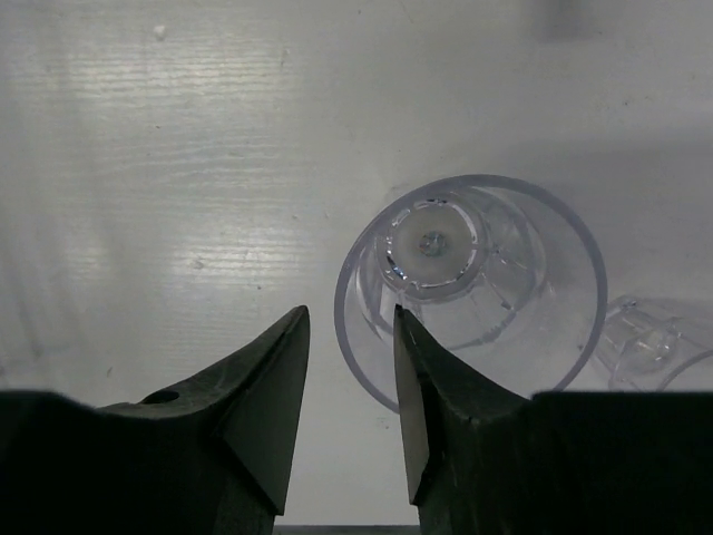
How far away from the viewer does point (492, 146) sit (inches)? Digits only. 8.1
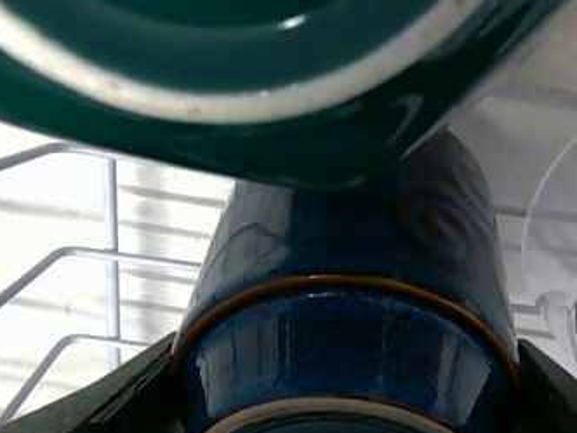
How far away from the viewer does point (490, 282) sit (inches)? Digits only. 4.5
